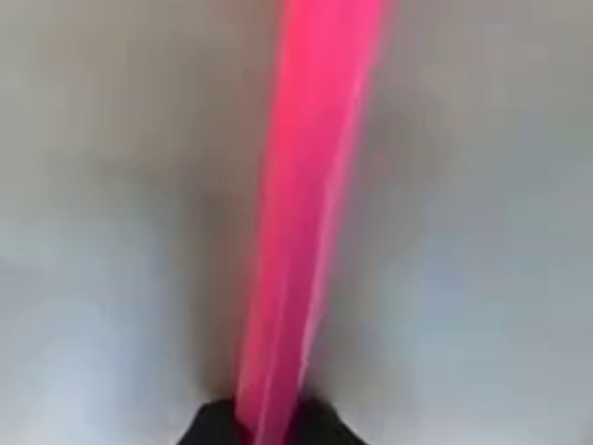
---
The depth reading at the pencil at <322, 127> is 7.3 cm.
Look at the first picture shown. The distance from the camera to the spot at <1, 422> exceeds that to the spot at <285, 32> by 3.5 cm.
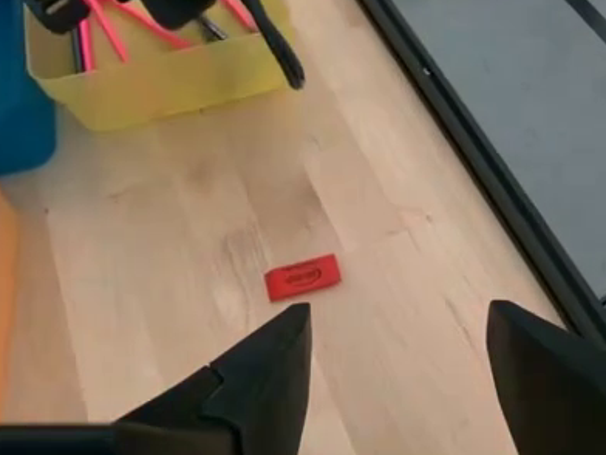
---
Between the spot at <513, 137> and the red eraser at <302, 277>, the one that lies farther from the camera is the spot at <513, 137>.
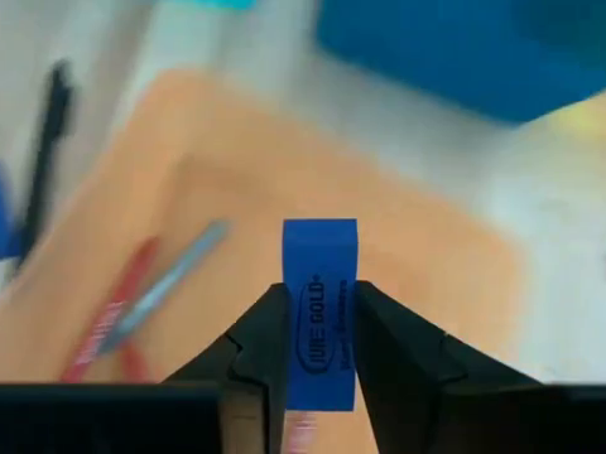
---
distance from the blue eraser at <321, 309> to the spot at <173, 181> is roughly 15.1 cm
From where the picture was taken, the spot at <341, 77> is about 27.2 cm away.
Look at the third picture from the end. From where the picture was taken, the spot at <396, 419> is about 10.4 cm away.
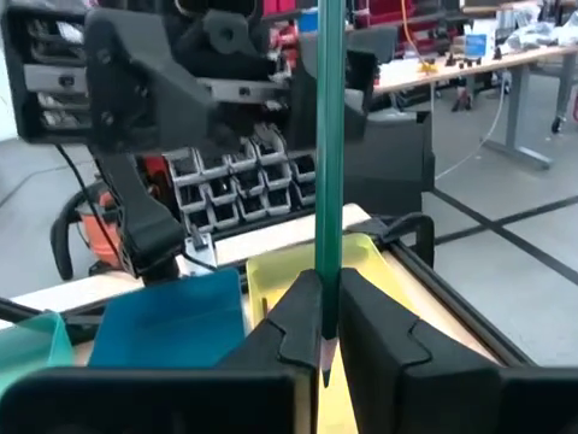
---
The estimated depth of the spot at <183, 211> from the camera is 220.1 cm.
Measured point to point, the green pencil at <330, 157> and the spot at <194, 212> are 221.3 cm apart.
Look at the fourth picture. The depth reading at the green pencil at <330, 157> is 10.0 cm.
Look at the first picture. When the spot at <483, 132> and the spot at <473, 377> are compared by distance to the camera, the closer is the spot at <483, 132>.
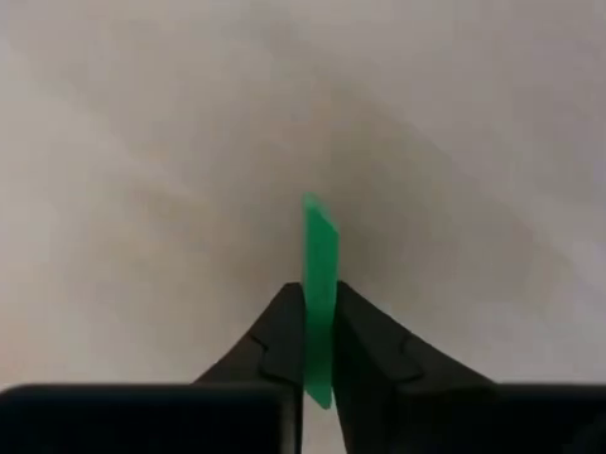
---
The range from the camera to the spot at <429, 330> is 12.1 cm.
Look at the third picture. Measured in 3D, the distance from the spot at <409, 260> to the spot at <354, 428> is 10.0 cm.
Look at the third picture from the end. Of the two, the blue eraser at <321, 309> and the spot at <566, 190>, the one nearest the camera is the blue eraser at <321, 309>.
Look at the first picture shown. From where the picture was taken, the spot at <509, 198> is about 8.2 cm away.
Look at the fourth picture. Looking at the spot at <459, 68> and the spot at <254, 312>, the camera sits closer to the spot at <254, 312>.
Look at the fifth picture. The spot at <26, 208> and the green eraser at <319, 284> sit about 9.1 cm from each other.
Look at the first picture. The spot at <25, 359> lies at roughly 9.3 cm from the camera.
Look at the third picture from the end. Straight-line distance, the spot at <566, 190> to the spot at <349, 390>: 26.9 cm.
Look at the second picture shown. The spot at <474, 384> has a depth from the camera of 30.2 cm.
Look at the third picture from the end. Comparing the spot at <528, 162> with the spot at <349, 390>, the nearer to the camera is the spot at <349, 390>.
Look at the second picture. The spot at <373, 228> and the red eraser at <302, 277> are 6.3 cm apart.
